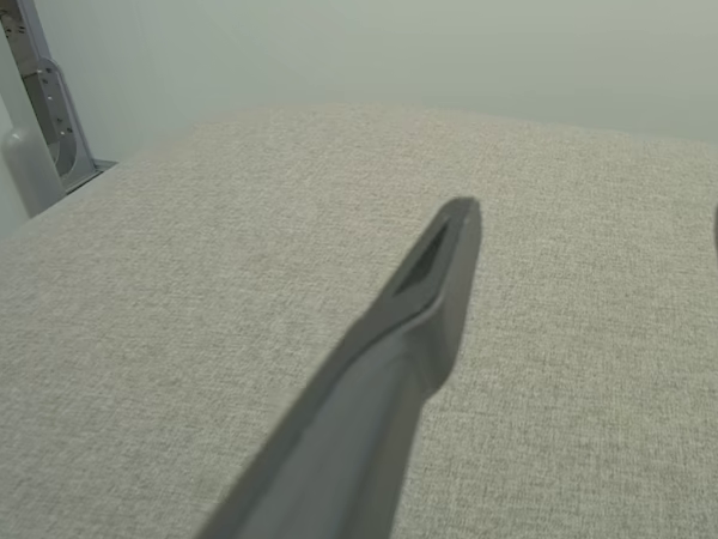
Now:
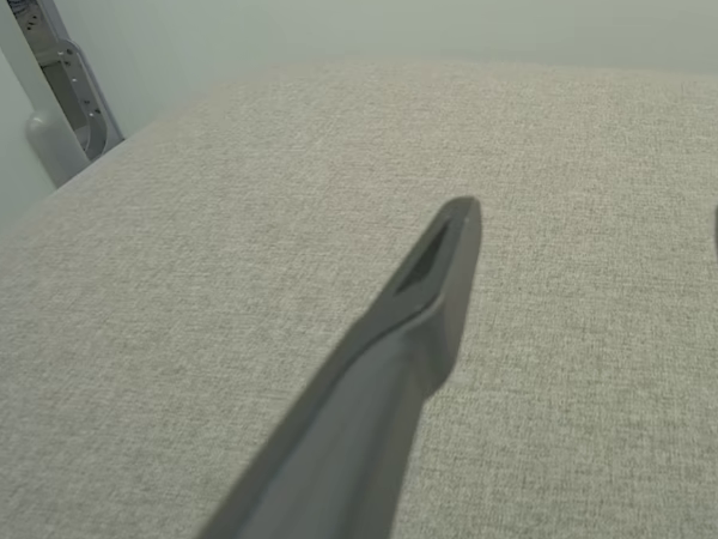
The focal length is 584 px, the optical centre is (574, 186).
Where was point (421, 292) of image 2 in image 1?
on the gripper
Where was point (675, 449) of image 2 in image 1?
[617, 468]
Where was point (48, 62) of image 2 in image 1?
[25, 75]
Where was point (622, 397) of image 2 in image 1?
[574, 421]
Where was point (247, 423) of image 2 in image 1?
[238, 431]
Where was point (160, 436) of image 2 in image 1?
[157, 440]
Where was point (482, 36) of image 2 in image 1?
[462, 85]
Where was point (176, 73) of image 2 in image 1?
[156, 99]
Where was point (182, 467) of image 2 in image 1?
[177, 468]
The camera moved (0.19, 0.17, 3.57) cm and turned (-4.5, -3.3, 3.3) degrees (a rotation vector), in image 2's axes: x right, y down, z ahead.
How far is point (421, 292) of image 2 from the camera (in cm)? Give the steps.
Match in image 1: it moves with the camera, so can't triangulate
Estimated depth ~ 8.2 cm
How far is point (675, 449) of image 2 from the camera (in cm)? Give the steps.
Match in image 1: (617, 468)
Lens distortion: small
With the camera's turn undone = (617, 468) rotated by (4.5, 3.3, -3.3) degrees = (663, 411)
Shift in y = 411 - 449 = -38 px
Pixels from centre = 411 - 186 = 225 px
Depth = (focal length * move down - pixels from centre * move ahead) / shift = (584 * 0.17 - 225 * 3.57) / (-38) = (99.28 - 803.25) / (-38) = -703.97 / (-38) = 18.5 cm
